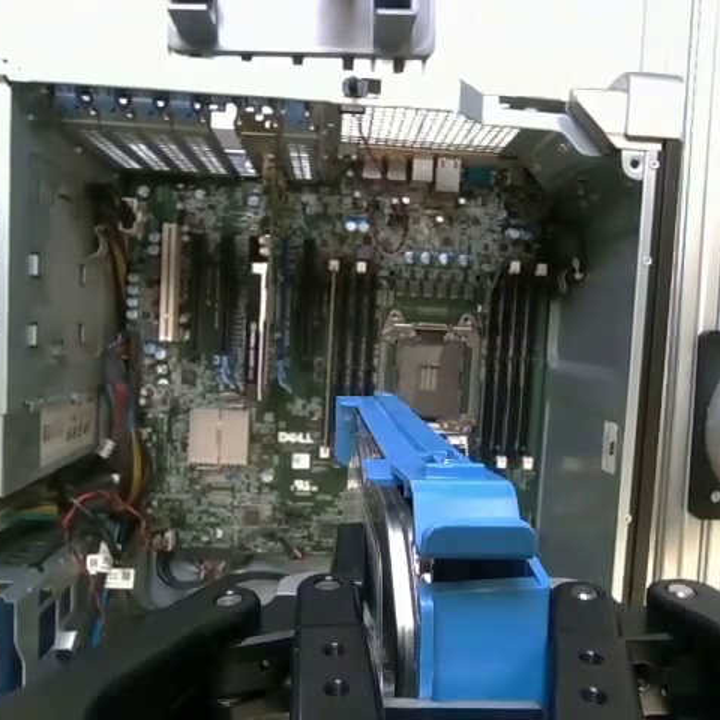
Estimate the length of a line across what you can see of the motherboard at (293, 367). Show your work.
Real size ≈ 30.0 cm
Opposite edges: (140, 372), (534, 360)
Apparent size = √((534 - 140)² + (372 - 360)²) = 394 px
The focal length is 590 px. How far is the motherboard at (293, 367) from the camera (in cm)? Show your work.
Depth = focal length · real size / apparent size = 590 · 30.0 / 394 = 44.9 cm
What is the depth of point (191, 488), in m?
0.449
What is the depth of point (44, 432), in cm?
33.9
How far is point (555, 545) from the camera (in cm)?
43.1
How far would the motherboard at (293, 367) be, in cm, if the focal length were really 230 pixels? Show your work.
Depth = focal length · real size / apparent size = 230 · 30.0 / 394 = 17.5 cm
